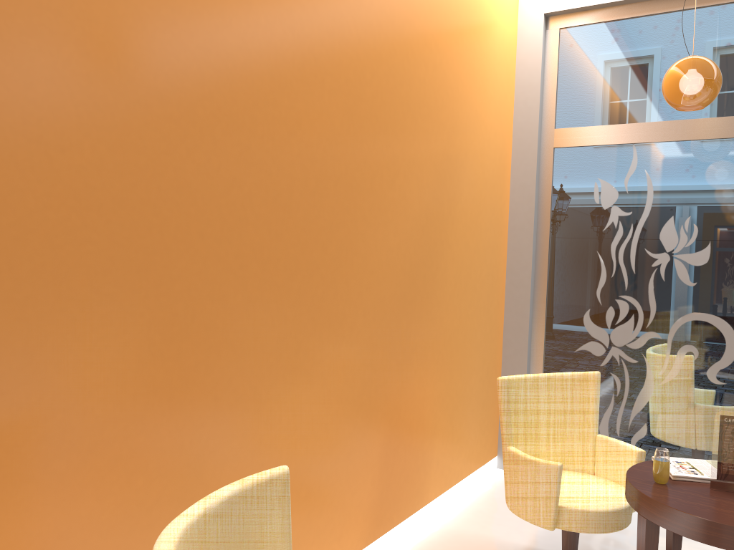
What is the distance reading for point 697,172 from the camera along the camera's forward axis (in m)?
4.33

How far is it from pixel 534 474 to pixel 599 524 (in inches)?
14.6

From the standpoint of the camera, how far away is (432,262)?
12.5ft

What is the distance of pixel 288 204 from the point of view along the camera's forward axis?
2.61m

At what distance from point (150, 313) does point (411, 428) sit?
204cm

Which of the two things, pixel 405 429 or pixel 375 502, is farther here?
pixel 405 429

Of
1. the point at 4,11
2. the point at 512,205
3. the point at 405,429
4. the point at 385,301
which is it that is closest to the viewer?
the point at 4,11

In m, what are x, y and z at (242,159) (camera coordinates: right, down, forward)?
(-0.46, -0.43, 2.37)

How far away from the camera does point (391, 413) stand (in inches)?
136

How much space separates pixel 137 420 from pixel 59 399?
0.29m

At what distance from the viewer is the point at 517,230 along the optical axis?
489 centimetres

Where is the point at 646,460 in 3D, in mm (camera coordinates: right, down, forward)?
(1977, 1309, 4490)

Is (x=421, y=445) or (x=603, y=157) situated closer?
(x=421, y=445)

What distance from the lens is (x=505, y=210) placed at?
486 cm

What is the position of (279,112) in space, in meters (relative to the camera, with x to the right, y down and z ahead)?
(-0.35, -0.65, 2.54)

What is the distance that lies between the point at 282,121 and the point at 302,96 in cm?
18

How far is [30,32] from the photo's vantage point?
1.67 metres

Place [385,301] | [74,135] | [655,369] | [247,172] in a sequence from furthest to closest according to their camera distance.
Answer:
[655,369] > [385,301] > [247,172] > [74,135]

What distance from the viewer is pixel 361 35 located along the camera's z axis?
9.91 feet

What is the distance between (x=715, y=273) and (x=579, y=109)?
151 centimetres

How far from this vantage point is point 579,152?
473 cm

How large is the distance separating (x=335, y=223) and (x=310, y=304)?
40cm

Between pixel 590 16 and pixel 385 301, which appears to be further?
pixel 590 16
